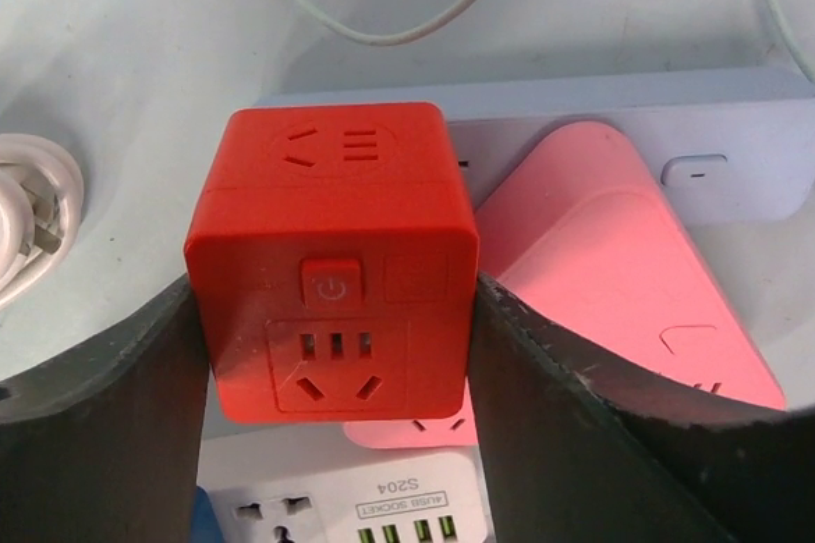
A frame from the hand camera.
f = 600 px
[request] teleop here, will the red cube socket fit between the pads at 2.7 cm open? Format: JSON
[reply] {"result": false}
